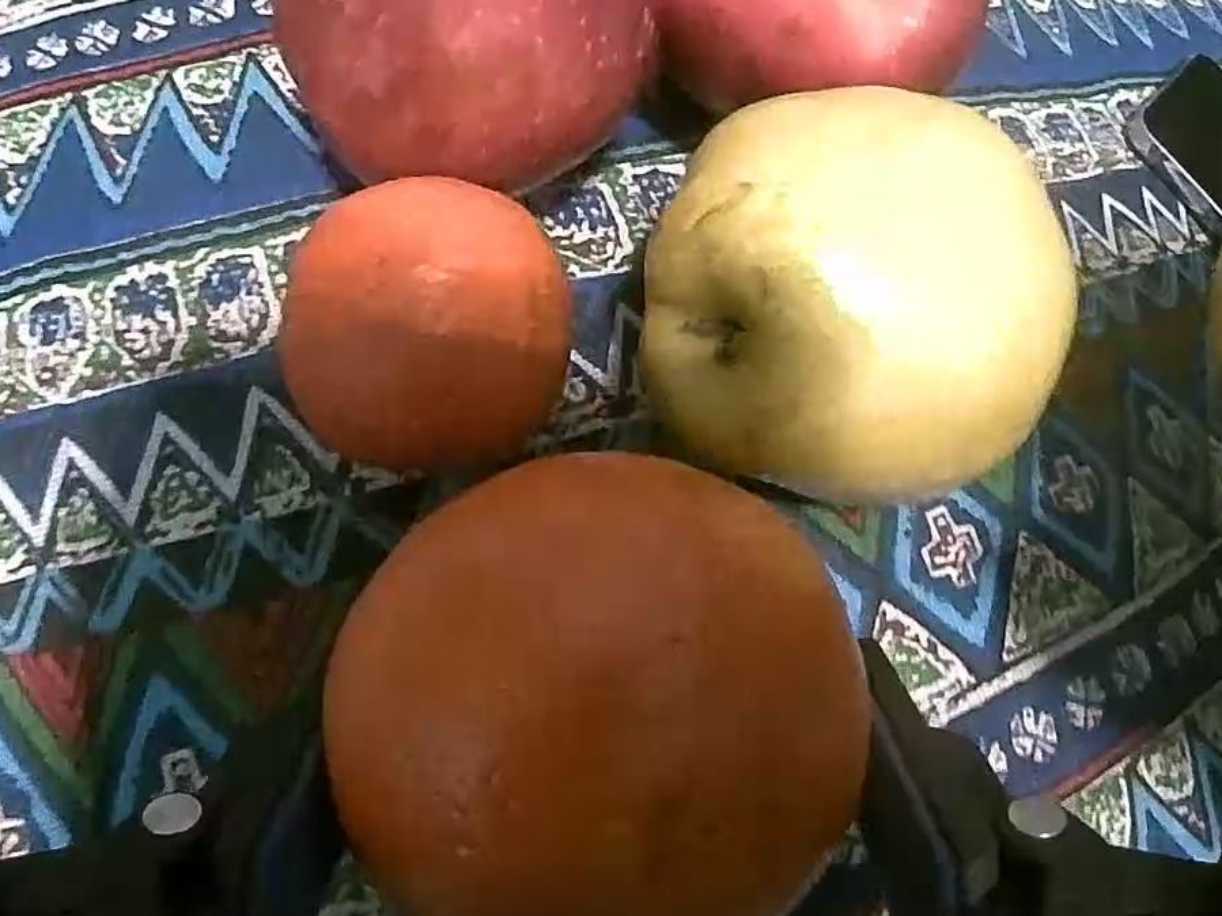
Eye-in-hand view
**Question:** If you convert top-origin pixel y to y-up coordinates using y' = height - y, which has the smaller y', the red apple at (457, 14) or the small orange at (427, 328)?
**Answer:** the small orange

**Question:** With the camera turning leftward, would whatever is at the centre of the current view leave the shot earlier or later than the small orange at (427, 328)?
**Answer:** earlier

